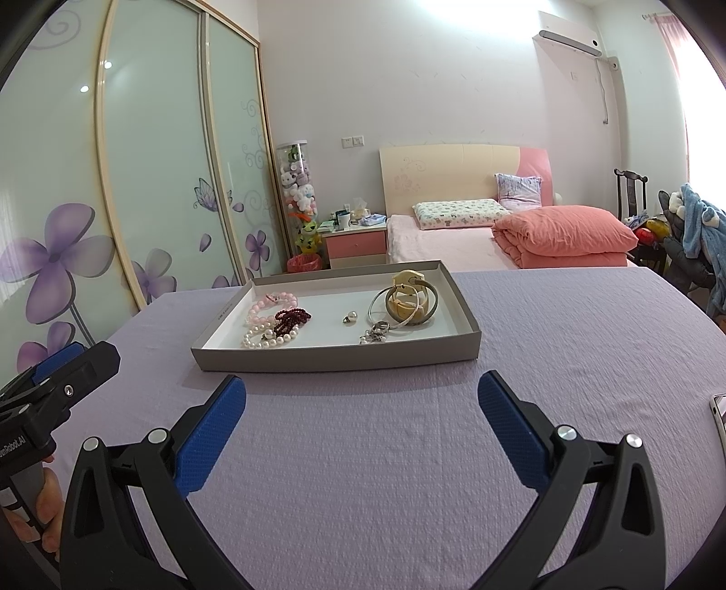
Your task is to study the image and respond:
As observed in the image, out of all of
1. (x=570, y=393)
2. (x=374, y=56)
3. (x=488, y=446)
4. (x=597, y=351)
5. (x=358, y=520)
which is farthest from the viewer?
(x=374, y=56)

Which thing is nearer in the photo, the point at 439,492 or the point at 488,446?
the point at 439,492

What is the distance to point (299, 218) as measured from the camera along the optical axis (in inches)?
82.61

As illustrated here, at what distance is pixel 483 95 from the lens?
1.693 metres

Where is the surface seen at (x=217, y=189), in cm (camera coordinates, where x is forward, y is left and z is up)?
(135.9, 82.3, 60.0)

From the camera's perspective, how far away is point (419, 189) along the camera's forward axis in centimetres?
204.9

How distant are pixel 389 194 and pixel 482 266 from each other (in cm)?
115.7

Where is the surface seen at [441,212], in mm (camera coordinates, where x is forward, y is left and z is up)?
(1773, -531, 556)

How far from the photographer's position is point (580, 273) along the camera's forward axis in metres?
0.403

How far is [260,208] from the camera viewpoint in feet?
6.205

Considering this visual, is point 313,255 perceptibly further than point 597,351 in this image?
Yes

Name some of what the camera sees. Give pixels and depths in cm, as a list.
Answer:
- lilac-covered worktop [363,454]: 19.1 cm
- shallow grey tray [336,352]: 26.5 cm

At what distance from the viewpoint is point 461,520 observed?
0.422ft

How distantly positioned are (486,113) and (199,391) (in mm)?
2486

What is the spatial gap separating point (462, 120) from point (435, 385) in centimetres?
228.0

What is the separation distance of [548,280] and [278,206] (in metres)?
2.190

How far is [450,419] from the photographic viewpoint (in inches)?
8.20

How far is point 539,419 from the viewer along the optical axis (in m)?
0.064
